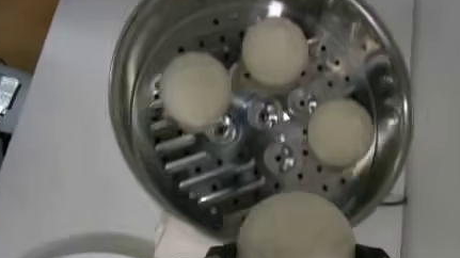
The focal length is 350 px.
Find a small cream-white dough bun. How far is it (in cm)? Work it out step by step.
Position in the image: (275, 41)
Endpoints: (275, 17), (275, 86)
Size in the image = 86 - 17 = 69 px
Physical size ≈ 7.4 cm
Distance = focal length * physical size / size in the image = 350 * 7.4 / 69 = 37.5 cm
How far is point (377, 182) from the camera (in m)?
0.352
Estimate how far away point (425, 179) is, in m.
0.549
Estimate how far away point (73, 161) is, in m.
0.490
